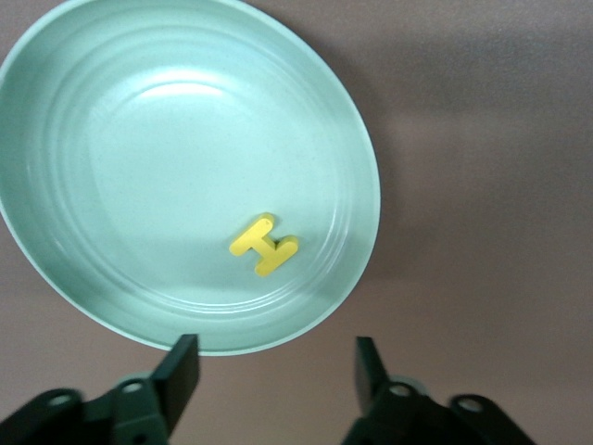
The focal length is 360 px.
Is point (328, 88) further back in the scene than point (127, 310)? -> nope
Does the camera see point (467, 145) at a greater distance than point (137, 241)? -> nope
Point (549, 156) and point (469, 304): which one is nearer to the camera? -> It looks like point (549, 156) is nearer.
